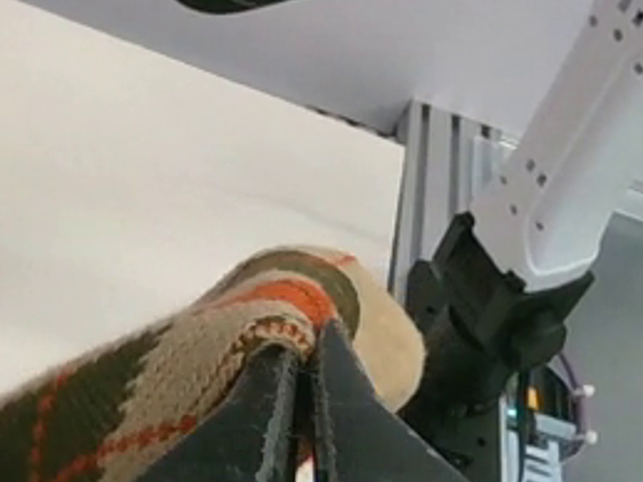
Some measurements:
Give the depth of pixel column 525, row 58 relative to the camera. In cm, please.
85.2cm
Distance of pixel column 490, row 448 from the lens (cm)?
63.8cm
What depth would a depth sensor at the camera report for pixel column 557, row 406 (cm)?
69.3cm
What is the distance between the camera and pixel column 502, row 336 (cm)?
57.3cm
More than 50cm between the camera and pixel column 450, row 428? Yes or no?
yes
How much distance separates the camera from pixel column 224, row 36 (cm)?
85.3cm
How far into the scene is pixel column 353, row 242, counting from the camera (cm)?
74.2cm
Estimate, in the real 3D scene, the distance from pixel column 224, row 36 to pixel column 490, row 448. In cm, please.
42.9cm
